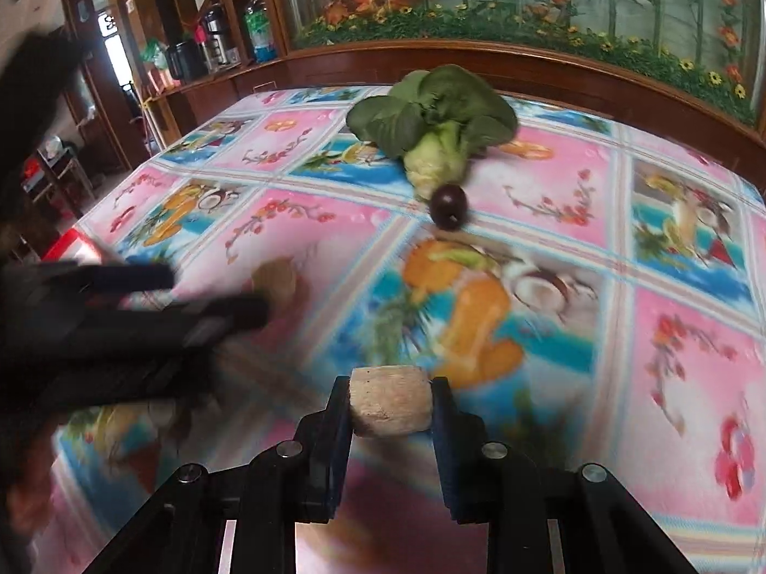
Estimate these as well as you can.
The real-world width of the dark small fruit is close to 0.9 inches.
Between the dark small fruit and the fruit-print cloth, the lens is nearest to the fruit-print cloth.
